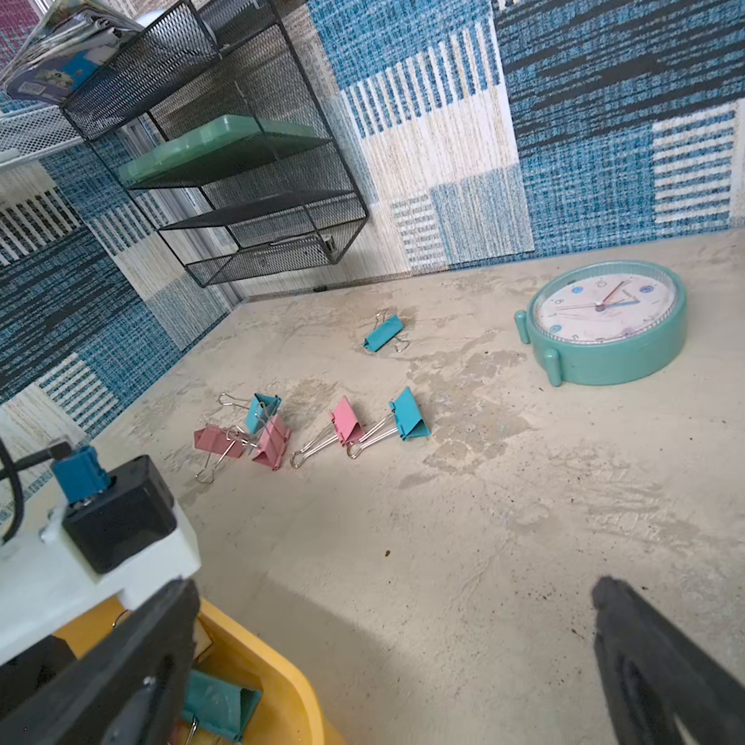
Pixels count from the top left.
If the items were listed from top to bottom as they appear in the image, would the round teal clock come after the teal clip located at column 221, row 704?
No
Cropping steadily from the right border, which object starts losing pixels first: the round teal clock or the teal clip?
The round teal clock
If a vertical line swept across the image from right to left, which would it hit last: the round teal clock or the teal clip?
The teal clip
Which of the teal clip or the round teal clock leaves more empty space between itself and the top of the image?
The teal clip
